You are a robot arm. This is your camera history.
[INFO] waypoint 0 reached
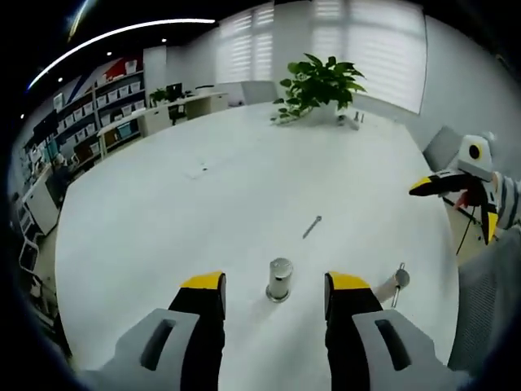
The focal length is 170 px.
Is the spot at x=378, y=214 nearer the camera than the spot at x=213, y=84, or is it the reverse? The spot at x=378, y=214 is nearer the lens.
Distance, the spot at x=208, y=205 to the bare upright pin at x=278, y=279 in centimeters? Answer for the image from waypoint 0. About 20.1 cm.
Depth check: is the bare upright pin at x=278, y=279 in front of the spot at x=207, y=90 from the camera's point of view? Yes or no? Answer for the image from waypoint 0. yes
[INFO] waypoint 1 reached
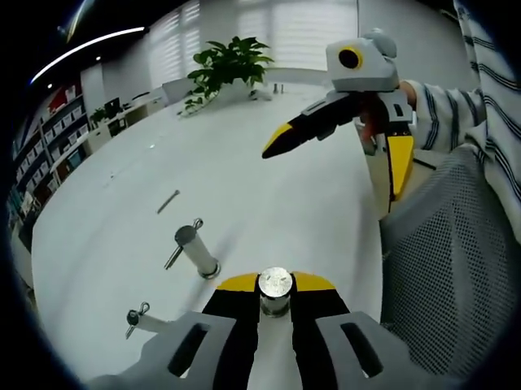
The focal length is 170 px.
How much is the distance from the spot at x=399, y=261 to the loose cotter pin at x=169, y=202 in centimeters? 34.5 cm or so.
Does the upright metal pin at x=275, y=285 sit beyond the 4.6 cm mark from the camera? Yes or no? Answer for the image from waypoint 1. yes
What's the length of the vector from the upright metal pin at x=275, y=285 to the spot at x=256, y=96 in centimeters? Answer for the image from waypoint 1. My estimate is 88.7 cm.
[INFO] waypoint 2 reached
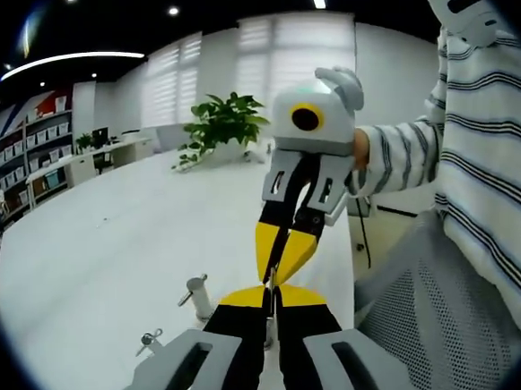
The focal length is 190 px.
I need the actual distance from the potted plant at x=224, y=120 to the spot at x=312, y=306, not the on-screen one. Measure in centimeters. approx 82.4 cm
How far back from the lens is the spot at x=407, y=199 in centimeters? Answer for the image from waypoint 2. About 203.6 cm.
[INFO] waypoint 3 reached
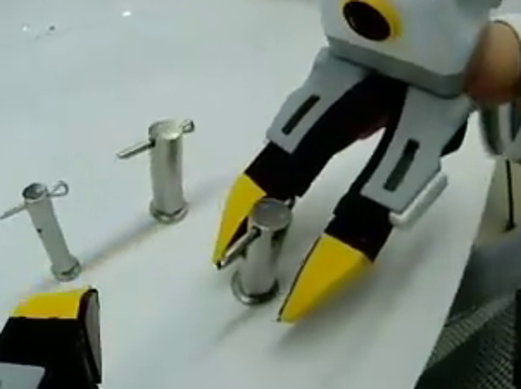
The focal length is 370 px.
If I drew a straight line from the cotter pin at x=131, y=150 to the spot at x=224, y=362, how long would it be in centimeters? Roughly 12.0 cm in a straight line.
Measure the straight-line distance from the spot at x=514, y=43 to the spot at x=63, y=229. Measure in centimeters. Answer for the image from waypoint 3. Just about 29.6 cm.
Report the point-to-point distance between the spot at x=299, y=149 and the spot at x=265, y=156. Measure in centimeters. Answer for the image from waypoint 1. 18.3 cm or so.
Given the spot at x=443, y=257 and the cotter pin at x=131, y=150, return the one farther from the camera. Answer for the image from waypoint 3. The spot at x=443, y=257 lies farther out.
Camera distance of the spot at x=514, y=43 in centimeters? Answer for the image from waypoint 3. Approximately 15.3 cm.
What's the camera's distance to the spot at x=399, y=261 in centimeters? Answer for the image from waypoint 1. It's roughly 16.5 cm from the lens.
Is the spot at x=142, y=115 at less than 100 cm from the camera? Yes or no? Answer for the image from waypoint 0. no
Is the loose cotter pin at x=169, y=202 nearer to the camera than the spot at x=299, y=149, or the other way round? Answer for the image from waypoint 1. The nearer one is the loose cotter pin at x=169, y=202.
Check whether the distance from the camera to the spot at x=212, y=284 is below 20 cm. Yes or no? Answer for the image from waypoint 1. yes
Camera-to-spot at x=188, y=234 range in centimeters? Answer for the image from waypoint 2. That's 36.2 cm.
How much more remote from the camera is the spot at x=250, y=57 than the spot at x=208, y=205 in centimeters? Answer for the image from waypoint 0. It's 208.1 cm farther away.
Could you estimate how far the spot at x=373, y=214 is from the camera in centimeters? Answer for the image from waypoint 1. Somewhere near 21.9 cm.
